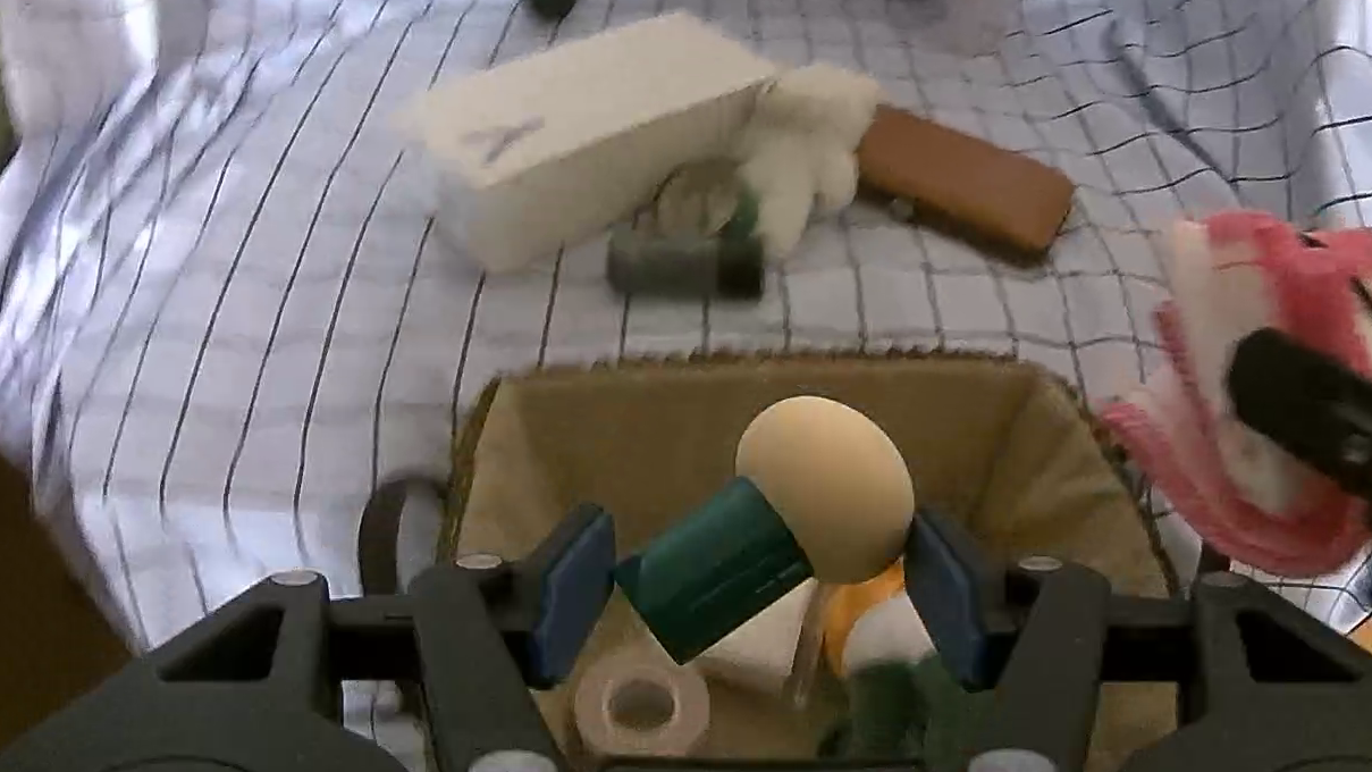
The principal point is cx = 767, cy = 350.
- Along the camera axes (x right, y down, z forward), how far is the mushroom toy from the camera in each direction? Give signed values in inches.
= (0.1, 1.3, 5.4)
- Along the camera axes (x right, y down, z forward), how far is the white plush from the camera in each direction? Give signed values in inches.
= (0.7, -3.4, 15.7)
